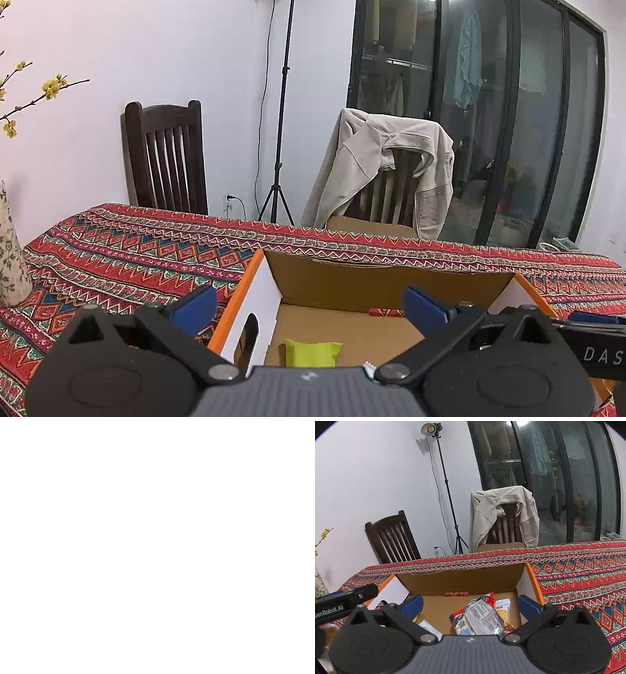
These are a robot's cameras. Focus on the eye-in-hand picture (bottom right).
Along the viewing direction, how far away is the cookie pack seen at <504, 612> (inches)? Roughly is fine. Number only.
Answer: 9
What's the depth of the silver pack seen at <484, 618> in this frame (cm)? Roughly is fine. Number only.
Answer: 19
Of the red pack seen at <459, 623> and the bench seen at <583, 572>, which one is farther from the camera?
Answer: bench
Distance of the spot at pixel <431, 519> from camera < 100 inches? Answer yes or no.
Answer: Yes
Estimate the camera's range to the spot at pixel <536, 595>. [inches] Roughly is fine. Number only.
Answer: 8
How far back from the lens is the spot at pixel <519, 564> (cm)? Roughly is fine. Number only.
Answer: 28
